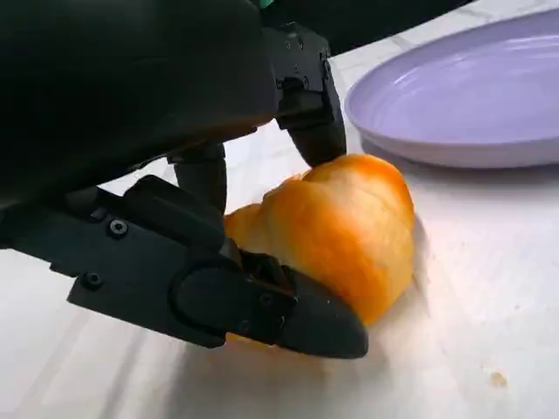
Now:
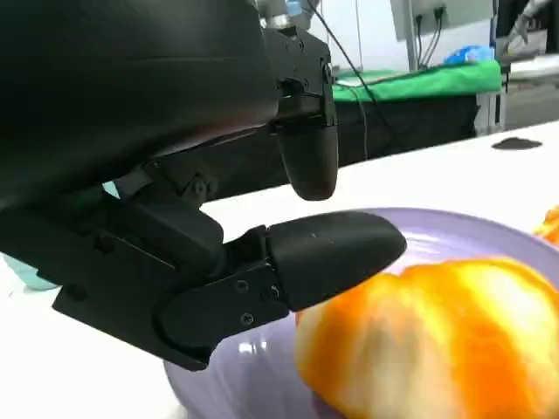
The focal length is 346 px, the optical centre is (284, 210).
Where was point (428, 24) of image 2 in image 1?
out of view
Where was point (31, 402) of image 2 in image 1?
[252, 186]
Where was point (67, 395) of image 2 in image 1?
[277, 180]
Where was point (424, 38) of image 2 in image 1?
out of view
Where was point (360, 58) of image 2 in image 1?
out of view
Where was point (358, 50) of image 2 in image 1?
out of view
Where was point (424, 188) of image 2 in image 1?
out of view
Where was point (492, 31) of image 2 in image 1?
out of view
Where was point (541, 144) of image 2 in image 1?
out of view
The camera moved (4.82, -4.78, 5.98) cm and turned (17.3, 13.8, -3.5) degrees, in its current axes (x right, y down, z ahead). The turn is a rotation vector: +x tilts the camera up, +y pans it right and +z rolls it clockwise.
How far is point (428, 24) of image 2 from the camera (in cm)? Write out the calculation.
In image 1: out of view, so can't triangulate
Depth: about 123.7 cm
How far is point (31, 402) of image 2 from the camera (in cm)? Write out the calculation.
In image 1: (252, 186)
Lens distortion: small
Without the rotation = (252, 186) rotated by (-17.3, -13.8, 3.5) degrees = (160, 289)
Parallax in x = 160 - 31 = 129 px
Pixels from centre = 160 - 284 = -124 px
Depth = (focal length * move right - pixels from centre * move ahead) / parallax = (346 * 4.82 - (-124) * 5.98) / 129 = (1667.72 - (-741.52)) / 129 = 2409.24 / 129 = 18.7 cm
